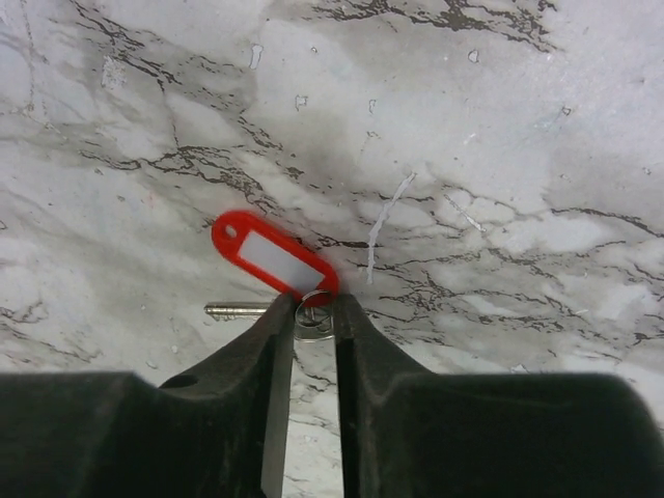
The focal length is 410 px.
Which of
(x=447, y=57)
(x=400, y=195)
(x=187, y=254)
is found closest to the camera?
(x=447, y=57)

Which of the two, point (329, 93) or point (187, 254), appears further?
point (187, 254)

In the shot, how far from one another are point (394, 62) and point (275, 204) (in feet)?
0.186

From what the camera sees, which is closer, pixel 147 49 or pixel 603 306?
pixel 147 49

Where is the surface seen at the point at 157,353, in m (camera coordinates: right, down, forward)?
(-0.078, 0.045, 0.179)

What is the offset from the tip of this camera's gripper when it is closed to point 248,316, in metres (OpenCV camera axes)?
(-0.027, 0.008, 0.011)

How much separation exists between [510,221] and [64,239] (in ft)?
0.527

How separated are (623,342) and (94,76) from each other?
7.80 inches

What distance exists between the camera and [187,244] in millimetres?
148

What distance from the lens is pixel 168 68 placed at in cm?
11.8

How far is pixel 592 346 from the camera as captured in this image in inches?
5.84

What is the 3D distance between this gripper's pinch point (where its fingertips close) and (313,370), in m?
0.040

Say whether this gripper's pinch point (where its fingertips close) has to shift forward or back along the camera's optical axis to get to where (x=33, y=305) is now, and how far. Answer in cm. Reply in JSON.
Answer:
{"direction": "forward", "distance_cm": 2.4}

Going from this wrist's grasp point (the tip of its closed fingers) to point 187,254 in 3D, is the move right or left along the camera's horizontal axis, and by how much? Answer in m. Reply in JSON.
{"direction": "left", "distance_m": 0.047}

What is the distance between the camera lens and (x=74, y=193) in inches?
5.64

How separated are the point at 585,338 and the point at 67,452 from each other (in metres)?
0.163

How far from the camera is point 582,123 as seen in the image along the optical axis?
4.42 inches

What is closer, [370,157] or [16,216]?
[370,157]

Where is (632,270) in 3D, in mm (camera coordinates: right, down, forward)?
(97, 6, 132)

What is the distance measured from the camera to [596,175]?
0.389ft

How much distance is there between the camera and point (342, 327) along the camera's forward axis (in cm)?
10.8

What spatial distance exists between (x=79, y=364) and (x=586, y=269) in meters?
0.216

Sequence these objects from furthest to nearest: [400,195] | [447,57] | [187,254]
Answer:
[187,254] > [400,195] > [447,57]

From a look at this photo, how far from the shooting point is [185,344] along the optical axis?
174 millimetres

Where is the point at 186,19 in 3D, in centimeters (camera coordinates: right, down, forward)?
(-4.1, -6.4, 11.1)

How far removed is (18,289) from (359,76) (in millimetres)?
165

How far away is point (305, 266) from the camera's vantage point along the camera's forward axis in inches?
5.64
